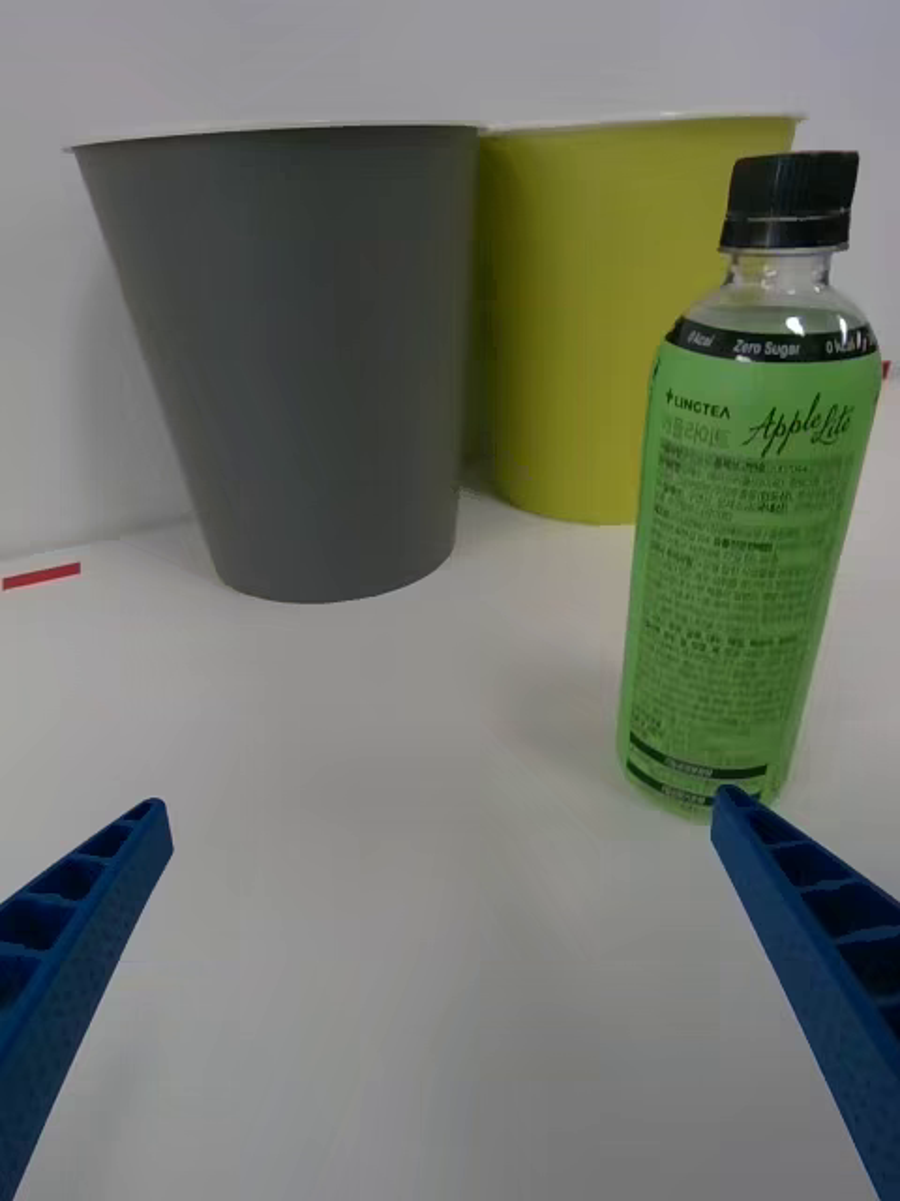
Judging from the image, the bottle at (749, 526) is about 8 in long.
